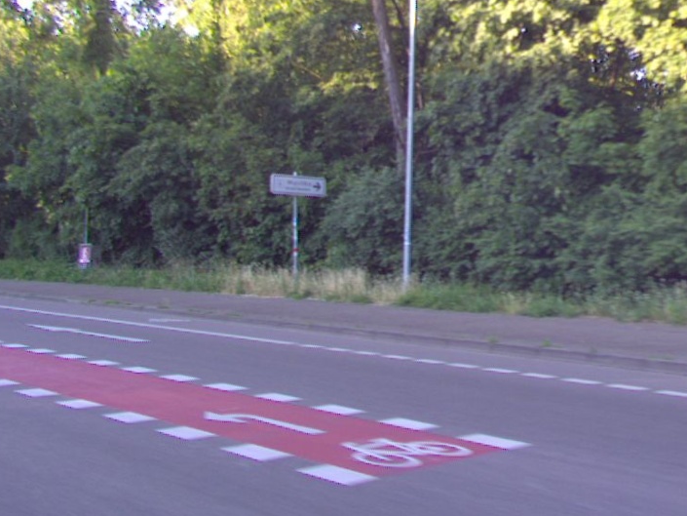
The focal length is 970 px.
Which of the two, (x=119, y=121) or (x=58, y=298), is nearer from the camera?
(x=58, y=298)

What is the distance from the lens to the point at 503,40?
24142 mm

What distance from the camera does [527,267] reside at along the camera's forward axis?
2021cm

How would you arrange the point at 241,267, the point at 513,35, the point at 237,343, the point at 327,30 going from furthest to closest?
1. the point at 241,267
2. the point at 327,30
3. the point at 513,35
4. the point at 237,343

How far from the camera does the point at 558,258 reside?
1946 cm

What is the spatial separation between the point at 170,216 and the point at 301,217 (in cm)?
533

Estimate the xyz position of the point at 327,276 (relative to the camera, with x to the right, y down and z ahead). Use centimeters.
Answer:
(-37, 53, 2932)

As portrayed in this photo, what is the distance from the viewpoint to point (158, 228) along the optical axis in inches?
1309

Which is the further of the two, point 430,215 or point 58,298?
point 58,298

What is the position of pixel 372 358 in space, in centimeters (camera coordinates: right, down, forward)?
(45, 138, 1409)

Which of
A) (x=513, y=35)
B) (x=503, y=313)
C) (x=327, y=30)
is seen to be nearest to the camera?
(x=503, y=313)

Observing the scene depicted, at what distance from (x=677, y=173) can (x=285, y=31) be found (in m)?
18.4

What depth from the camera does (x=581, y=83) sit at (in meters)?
22.3

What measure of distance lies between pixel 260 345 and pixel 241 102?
17949mm

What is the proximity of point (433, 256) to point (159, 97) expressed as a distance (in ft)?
50.1

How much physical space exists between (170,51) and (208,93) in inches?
104

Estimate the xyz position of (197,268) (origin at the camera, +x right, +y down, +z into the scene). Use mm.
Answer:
(-4534, 301, 33205)

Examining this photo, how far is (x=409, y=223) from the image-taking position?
23236mm

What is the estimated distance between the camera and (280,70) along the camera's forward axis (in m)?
33.7

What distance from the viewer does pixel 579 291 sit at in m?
19.9

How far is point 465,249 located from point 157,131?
14.5 metres

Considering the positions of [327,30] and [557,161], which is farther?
[327,30]

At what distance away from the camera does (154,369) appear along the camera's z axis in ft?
40.7
